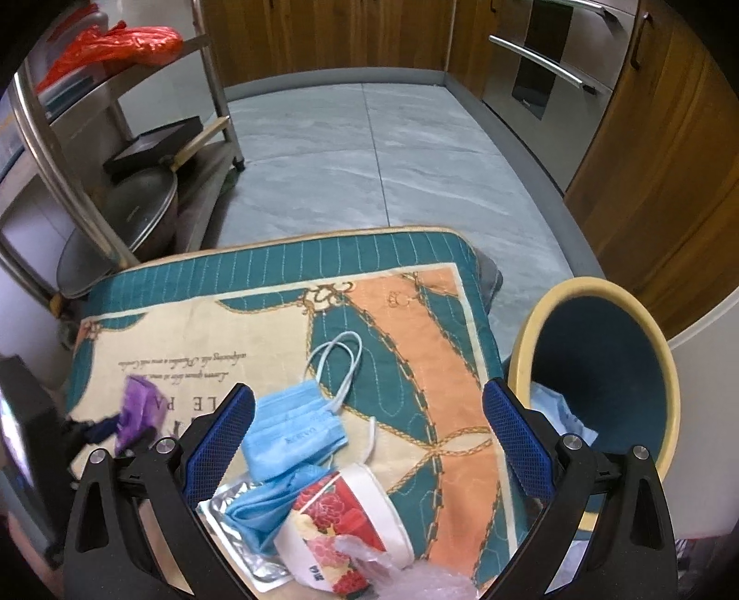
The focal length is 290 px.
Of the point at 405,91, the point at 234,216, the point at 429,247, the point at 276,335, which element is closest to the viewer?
the point at 276,335

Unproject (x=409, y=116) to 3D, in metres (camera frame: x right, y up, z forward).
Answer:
(0.154, 0.728, 0.913)

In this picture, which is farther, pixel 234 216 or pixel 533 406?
pixel 234 216

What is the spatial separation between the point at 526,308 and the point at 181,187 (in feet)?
2.72

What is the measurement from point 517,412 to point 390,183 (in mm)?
701

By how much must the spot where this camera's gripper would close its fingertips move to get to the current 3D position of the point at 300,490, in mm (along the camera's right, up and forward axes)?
(-45, -82, 21)

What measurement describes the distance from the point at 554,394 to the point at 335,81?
5.034ft

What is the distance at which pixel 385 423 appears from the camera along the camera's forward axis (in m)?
0.21

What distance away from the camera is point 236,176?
72.3cm

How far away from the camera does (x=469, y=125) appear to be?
902mm

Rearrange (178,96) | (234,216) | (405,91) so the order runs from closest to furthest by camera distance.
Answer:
(234,216), (178,96), (405,91)

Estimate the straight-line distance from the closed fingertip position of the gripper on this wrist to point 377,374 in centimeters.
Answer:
9.8

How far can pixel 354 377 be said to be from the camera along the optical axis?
225 millimetres

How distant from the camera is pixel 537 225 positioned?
634 millimetres

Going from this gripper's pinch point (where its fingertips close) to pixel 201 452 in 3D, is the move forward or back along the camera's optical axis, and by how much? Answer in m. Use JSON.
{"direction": "back", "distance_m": 0.066}

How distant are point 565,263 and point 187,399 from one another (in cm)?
76.5

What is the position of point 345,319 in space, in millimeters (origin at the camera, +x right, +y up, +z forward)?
(-21, -12, 248)

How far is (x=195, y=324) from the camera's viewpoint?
24.5 cm

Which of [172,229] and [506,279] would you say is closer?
[172,229]

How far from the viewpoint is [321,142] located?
79.9 centimetres

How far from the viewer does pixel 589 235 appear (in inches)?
18.67

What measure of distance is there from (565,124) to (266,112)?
3.681ft

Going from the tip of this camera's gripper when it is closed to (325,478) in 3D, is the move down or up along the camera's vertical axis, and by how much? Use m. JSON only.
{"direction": "down", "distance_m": 0.072}

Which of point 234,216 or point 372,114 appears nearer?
point 234,216

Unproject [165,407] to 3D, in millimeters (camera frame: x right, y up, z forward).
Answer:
(-191, -96, 204)

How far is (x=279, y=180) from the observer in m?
0.70

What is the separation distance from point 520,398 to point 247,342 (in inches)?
9.08
